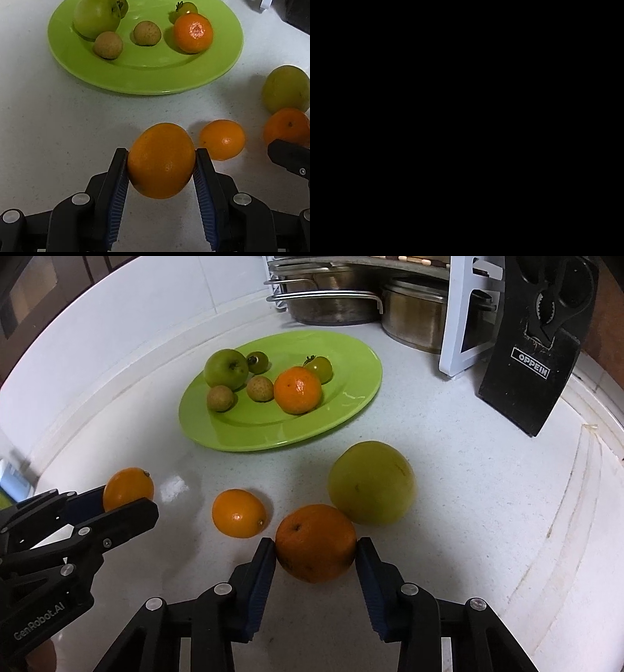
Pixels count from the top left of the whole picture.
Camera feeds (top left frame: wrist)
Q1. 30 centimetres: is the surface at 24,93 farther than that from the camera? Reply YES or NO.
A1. NO

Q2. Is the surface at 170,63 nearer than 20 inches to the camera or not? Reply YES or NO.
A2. YES

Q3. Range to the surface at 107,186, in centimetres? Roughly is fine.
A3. ~9 centimetres

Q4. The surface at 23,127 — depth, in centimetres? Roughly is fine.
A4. ~18 centimetres

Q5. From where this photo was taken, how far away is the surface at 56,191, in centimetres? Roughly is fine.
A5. ~16 centimetres

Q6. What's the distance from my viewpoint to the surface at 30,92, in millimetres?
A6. ~204 millimetres

